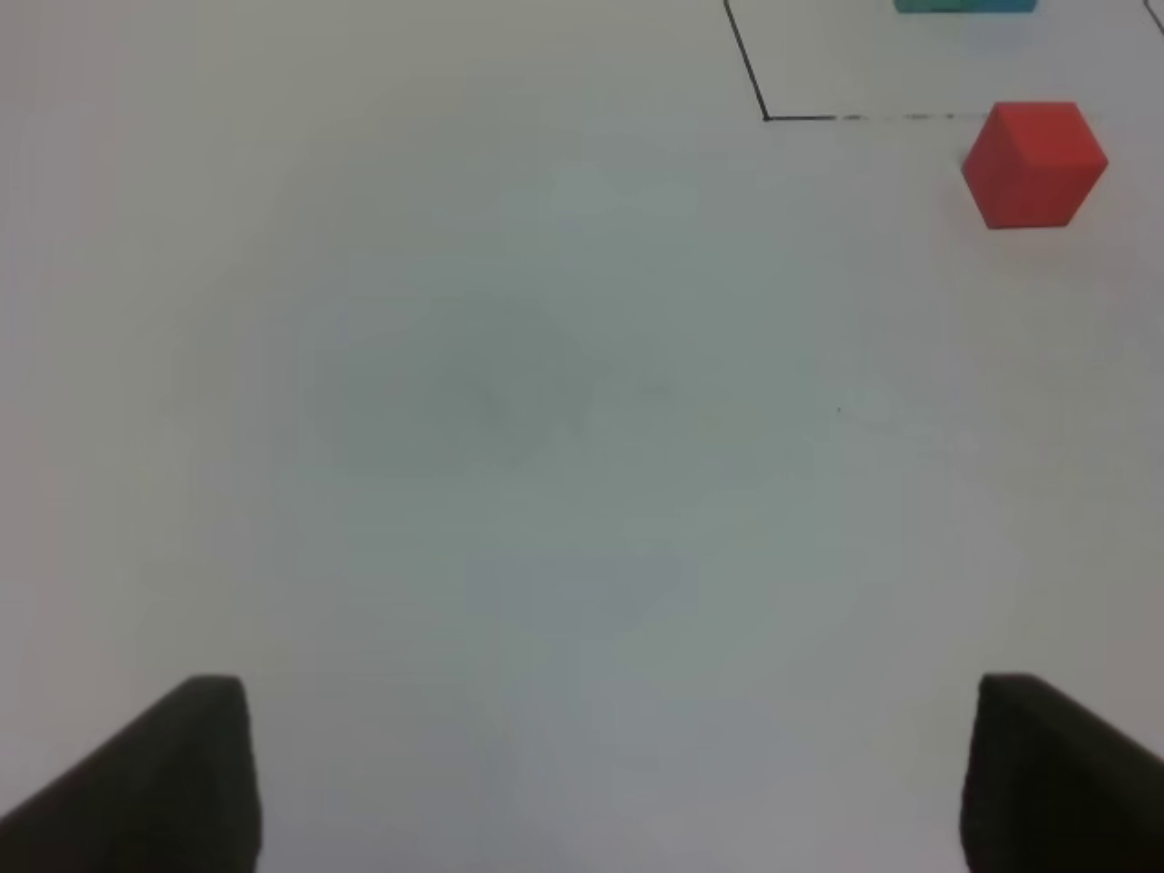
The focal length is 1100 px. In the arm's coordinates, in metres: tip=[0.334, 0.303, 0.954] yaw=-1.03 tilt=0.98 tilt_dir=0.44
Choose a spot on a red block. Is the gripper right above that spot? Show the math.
Red block: at (1032, 168)
Going straight down, the gripper lands: below the image
Error right in the image: about 0.218 m
Error up in the image: about 0.314 m
Image right, in the arm's axes = (cos(yaw), sin(yaw)) = (cos(-1.03), sin(-1.03)) = (0.515, -0.857)
Image up, in the arm's axes = (-sin(yaw), cos(yaw)) = (0.857, 0.515)
Move = error right * image right + error up * image up = 0.218 * (0.515, -0.857) + 0.314 * (0.857, 0.515) = (0.381, -0.025) m
Goal = tip + move = (0.334, 0.303) + (0.381, -0.025) = (0.715, 0.278) m
Distance to move = sqrt(0.381^2 + (-0.025)^2) = 0.382 m
Lined up (within 0.02 m)? 0.382 >= 0.02, so no
